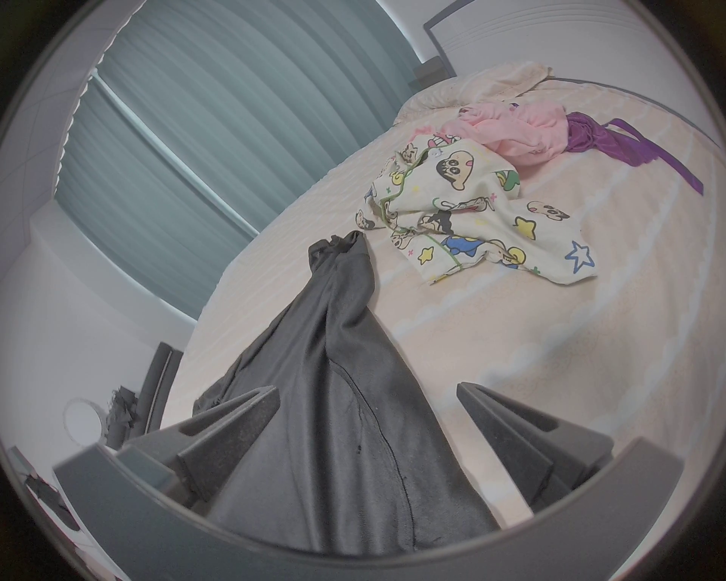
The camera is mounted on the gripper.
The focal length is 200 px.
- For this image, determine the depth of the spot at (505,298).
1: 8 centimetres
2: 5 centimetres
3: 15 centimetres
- 3
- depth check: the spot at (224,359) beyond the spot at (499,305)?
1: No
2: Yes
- 2
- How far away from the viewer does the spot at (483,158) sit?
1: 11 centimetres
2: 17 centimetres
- 2
